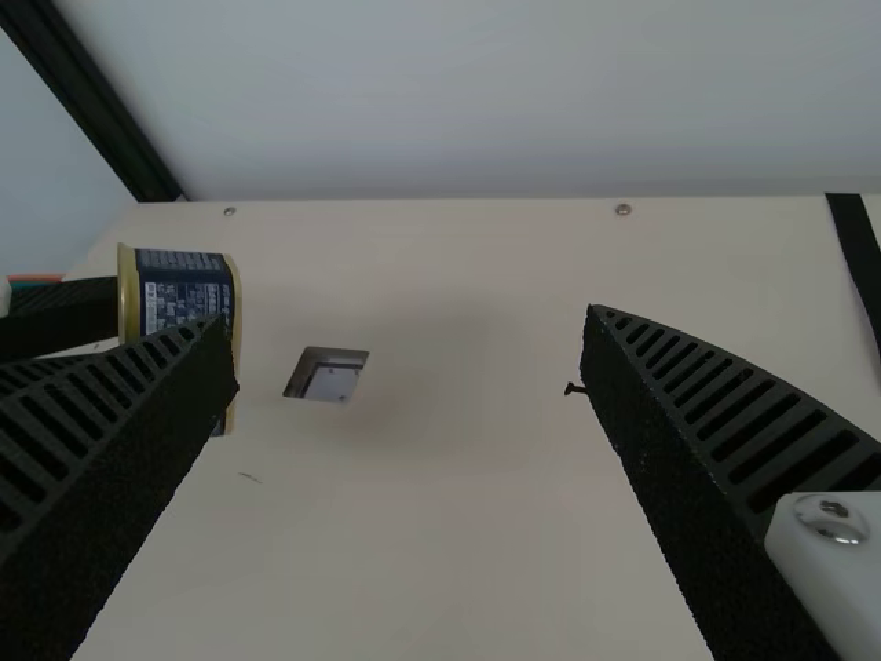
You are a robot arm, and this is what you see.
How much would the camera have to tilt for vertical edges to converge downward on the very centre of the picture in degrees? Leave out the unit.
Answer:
41
